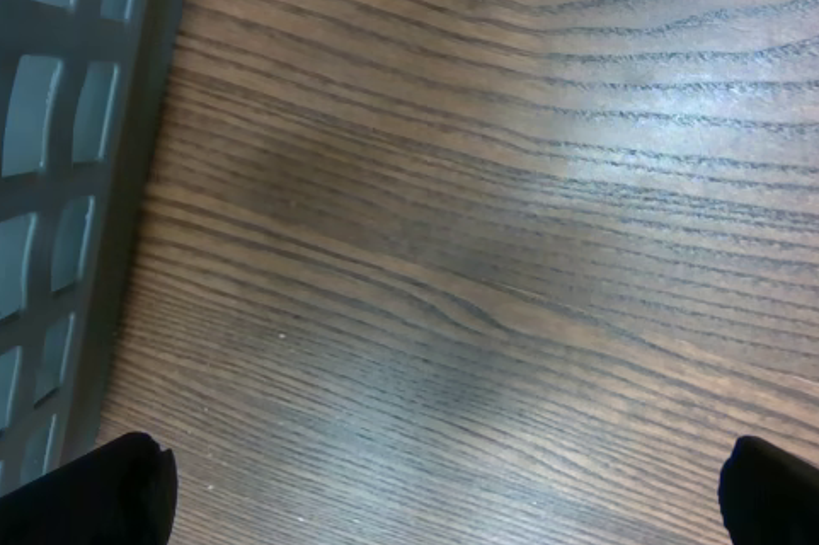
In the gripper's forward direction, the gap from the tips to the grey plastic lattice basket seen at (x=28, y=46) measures 4.4 cm.
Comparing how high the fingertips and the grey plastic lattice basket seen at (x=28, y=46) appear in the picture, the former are lower.
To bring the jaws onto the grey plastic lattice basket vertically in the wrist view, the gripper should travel 6.5 cm up.
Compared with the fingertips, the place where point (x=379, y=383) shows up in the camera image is higher.
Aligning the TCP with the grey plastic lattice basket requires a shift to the left.
